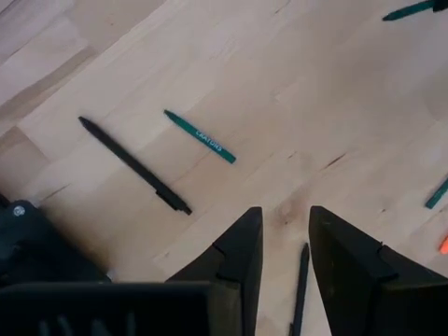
distance from fingertips to the pink pencil @ (447, 246):
0.365 m
the black pen @ (165, 192) separation from fingertips:
0.238 m
